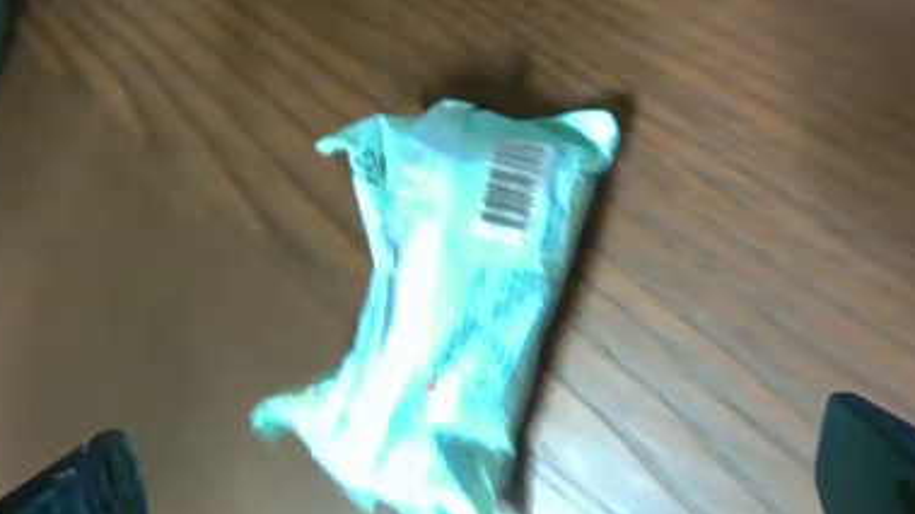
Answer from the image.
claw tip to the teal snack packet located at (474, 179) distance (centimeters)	11.0
